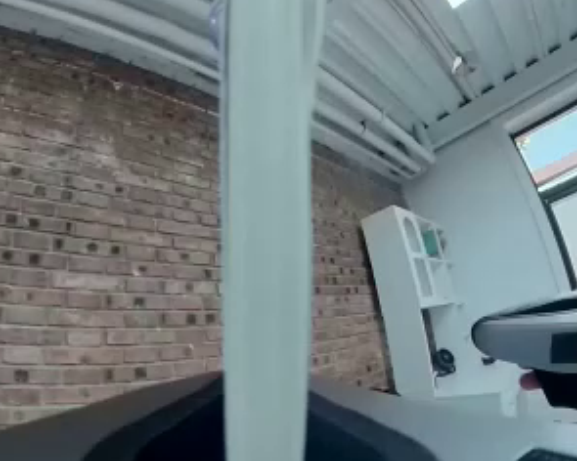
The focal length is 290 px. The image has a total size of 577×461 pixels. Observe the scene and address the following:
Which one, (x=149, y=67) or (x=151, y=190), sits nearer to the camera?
(x=151, y=190)

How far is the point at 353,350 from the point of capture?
1.574 meters

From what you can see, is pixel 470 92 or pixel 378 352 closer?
pixel 378 352

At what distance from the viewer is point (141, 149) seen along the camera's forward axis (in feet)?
3.675

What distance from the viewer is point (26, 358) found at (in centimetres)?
60.7

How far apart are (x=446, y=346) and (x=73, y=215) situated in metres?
2.560

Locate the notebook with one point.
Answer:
(268, 252)

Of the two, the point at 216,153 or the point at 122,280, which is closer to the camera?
the point at 122,280

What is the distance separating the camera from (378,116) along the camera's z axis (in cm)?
193.5

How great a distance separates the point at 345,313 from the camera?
5.385 feet

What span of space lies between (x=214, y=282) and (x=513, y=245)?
235.0 centimetres

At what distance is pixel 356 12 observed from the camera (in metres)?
1.590

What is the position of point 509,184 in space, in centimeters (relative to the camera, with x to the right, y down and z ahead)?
(188.6, -37.5, 224.6)

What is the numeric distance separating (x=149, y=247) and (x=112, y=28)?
3.285ft

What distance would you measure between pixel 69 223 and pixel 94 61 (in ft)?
2.783

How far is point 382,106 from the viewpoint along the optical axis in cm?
236.9

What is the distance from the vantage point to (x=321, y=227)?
1.774 m

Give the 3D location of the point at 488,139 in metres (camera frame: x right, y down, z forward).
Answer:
(1.833, -0.807, 2.420)
